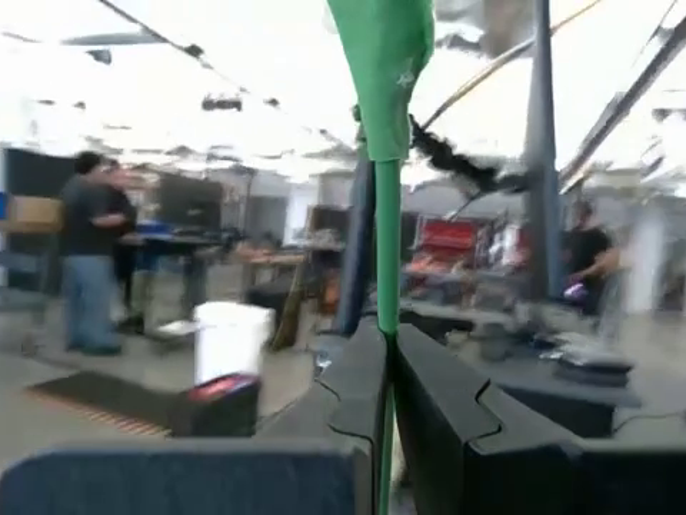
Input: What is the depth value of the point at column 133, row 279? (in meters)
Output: 3.93
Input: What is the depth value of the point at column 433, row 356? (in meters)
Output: 0.08
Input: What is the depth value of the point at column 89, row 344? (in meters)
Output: 3.55
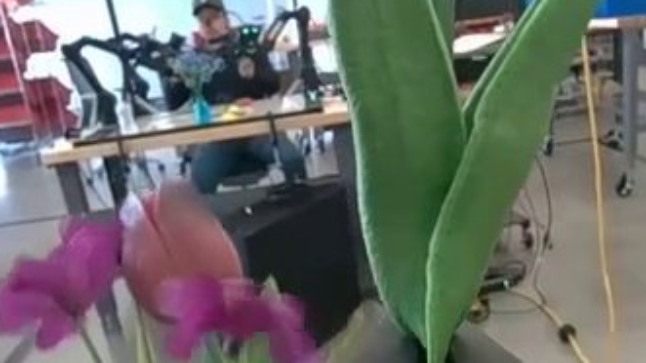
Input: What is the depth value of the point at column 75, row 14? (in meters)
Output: 5.54
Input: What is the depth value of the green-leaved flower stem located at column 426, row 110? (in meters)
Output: 0.09
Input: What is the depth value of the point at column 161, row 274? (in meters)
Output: 0.18
